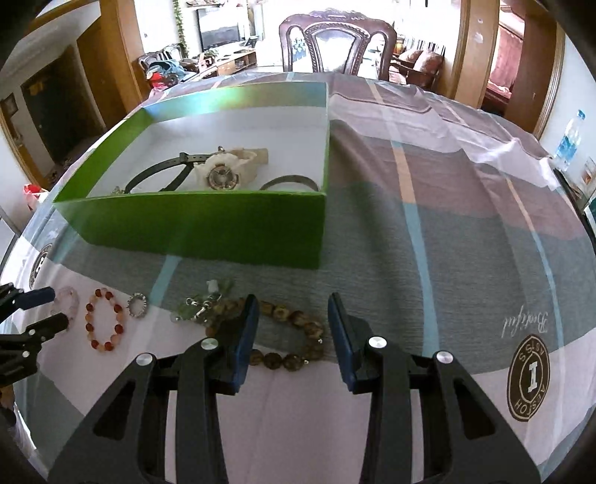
camera range to point (x=232, y=324) ... 8.9 centimeters.
point (x=180, y=219) vs point (x=331, y=94) closest ... Point (x=180, y=219).
farther target (point (x=296, y=428), point (x=270, y=66)) ... Point (x=270, y=66).
sensor-to-point (x=312, y=402) distance ... 11.1 centimeters.
range to point (x=339, y=422) ... 10.2 centimeters.
